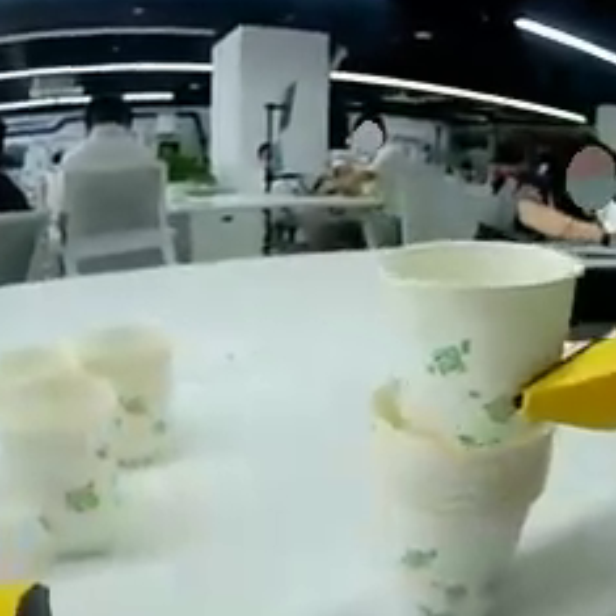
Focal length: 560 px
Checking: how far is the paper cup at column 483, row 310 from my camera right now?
15.7 centimetres
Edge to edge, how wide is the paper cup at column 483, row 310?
5.0 centimetres
